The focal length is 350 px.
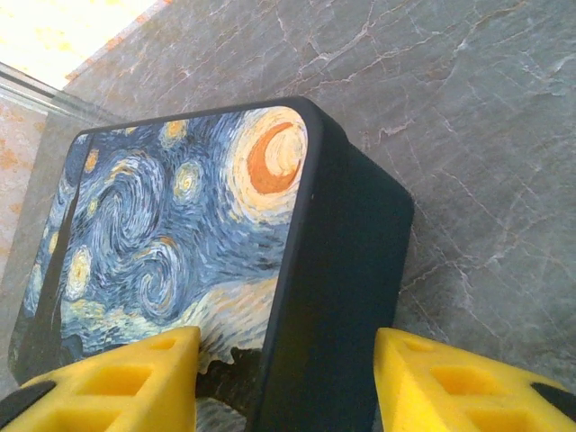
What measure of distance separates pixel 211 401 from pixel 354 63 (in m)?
0.166

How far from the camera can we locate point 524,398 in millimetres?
60

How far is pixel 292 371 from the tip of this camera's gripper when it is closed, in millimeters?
10

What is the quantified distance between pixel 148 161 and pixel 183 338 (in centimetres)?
7.9

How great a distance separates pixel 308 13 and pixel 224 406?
0.709ft

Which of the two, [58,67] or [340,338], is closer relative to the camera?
[340,338]

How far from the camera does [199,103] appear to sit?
10.56 inches

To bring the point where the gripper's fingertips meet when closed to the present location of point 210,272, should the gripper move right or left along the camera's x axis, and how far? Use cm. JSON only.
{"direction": "left", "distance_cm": 2.3}

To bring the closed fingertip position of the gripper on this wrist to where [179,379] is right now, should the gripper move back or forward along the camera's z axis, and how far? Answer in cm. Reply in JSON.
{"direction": "back", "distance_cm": 2.1}

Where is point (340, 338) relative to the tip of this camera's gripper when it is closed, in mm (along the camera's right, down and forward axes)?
(14, 1, 7)

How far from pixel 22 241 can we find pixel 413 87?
516 millimetres

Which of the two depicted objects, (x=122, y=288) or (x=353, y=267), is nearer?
(x=353, y=267)

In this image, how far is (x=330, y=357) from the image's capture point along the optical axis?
97mm

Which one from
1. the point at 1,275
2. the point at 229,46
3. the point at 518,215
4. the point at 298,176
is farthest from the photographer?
the point at 1,275

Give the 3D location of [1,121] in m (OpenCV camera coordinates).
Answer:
(-0.458, -0.145, 0.550)

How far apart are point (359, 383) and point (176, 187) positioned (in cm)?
8.7

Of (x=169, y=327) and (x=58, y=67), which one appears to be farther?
(x=58, y=67)

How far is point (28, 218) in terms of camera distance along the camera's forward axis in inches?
18.33

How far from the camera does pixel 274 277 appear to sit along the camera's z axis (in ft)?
0.277

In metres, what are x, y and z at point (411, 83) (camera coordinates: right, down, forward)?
(0.055, -0.059, 0.159)

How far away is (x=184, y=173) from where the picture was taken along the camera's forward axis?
0.119 metres

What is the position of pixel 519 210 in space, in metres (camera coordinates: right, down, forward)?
(0.079, -0.001, 0.121)

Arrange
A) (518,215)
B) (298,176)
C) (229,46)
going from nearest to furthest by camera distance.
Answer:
1. (298,176)
2. (518,215)
3. (229,46)

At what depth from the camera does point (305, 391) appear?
8.8 cm

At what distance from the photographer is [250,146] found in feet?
0.335

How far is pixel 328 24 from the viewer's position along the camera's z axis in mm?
202

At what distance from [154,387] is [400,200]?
10.3 centimetres
